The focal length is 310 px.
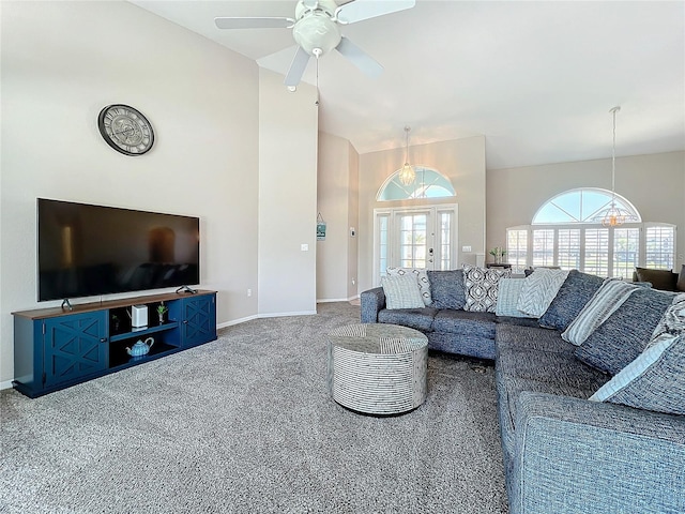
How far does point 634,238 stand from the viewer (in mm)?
6715

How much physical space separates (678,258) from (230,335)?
8738 mm

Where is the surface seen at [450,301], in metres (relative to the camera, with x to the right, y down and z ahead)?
(1.17, 0.49, 3.39)

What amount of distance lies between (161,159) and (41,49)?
1.19 metres

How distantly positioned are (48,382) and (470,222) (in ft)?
20.5

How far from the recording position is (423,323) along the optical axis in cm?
305

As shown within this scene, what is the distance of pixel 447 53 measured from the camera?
12.4 feet

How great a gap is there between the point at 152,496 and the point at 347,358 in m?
1.15

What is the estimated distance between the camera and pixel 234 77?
428 cm

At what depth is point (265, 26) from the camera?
237 cm

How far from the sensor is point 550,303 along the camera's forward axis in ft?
8.79

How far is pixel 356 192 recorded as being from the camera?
703cm

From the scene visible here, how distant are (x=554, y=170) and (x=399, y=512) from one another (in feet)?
27.2

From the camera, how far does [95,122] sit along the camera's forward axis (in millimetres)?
2916

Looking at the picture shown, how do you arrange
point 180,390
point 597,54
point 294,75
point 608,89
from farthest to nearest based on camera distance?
point 608,89 → point 597,54 → point 294,75 → point 180,390

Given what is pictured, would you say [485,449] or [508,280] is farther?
[508,280]

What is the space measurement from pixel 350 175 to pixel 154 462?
584 centimetres

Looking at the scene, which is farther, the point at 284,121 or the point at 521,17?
the point at 284,121

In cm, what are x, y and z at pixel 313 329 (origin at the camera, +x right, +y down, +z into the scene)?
(-39, 96, 413)

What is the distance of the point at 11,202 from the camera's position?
2.42 m

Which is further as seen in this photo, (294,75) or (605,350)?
(294,75)

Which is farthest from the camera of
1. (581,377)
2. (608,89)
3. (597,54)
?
(608,89)

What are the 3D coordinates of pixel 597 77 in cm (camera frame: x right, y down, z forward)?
(337, -237, 410)
